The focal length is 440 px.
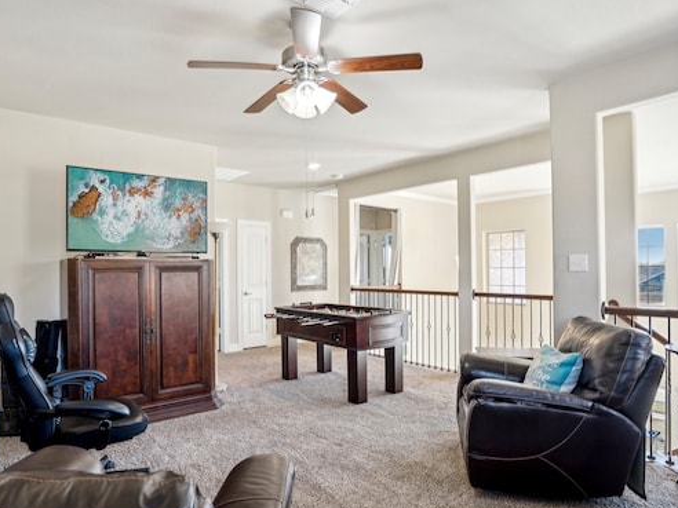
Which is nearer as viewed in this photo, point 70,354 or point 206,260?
point 70,354

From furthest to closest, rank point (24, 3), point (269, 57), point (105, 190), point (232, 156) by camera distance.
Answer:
point (232, 156), point (105, 190), point (269, 57), point (24, 3)

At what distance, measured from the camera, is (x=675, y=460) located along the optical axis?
2.91 metres

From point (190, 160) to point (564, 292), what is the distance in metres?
3.82

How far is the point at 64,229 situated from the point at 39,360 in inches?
46.7

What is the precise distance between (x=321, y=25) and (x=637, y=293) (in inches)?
123

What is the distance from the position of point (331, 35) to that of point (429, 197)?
600cm

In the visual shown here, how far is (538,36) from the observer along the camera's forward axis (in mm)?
2747

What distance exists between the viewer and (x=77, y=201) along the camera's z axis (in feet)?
12.7

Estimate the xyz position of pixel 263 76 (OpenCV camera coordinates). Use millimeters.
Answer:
(-552, -1290, 3197)

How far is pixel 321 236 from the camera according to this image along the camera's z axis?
791cm

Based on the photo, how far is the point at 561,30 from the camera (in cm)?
269

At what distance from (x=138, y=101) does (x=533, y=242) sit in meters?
6.88

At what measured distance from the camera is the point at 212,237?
620cm

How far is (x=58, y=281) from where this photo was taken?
12.4ft

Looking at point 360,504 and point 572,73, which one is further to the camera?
point 572,73

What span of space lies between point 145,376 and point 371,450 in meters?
2.00

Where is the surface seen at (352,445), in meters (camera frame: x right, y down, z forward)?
(0.09, 1.37, 3.08)

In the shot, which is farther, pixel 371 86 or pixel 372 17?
pixel 371 86

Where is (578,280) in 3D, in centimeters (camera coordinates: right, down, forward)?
(178, 20, 334)

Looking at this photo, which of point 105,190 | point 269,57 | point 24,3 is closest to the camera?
point 24,3

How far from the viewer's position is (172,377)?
377 centimetres

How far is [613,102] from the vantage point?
3.17 m
